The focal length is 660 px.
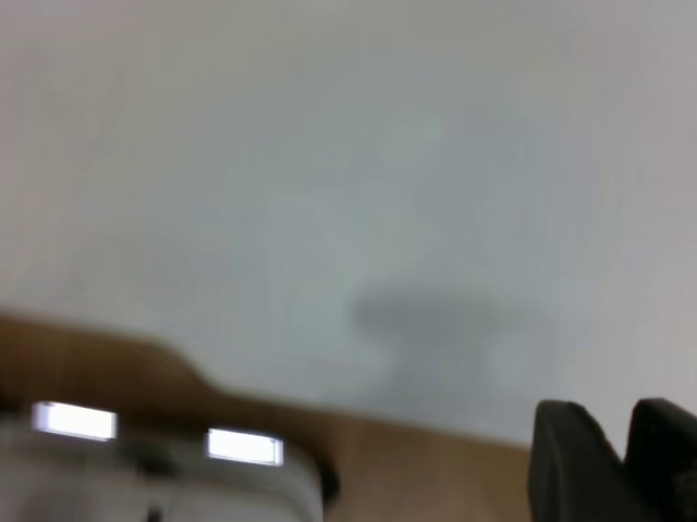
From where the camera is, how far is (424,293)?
0.47 meters

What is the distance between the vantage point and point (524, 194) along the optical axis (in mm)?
470

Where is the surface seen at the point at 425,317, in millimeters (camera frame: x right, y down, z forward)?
(58, 36, 468)

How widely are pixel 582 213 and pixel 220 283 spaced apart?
260 mm

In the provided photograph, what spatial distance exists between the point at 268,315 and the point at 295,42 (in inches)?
7.60

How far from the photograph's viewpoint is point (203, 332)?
465mm

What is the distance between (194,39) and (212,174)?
0.10 m

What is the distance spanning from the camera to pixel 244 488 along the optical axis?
43.8 cm

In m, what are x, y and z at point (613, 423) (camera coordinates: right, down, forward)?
(0.189, 0.110, 0.467)

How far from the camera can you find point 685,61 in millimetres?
471

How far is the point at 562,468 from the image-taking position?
100 mm

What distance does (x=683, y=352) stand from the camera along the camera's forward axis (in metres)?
0.47

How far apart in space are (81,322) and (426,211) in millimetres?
253

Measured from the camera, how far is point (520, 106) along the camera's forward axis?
47.0cm

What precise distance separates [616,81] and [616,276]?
138mm

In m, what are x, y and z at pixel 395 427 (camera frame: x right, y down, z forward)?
(0.037, 0.113, 0.464)

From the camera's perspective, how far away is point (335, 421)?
464mm

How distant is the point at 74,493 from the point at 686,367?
0.42 metres
